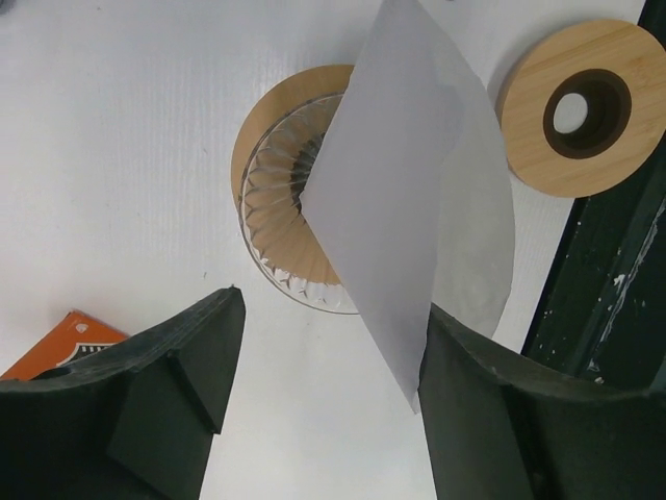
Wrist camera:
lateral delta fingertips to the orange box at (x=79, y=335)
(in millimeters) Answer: Left 220 millimeters.
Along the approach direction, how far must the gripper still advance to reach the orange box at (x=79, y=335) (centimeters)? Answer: 8.0 centimeters.
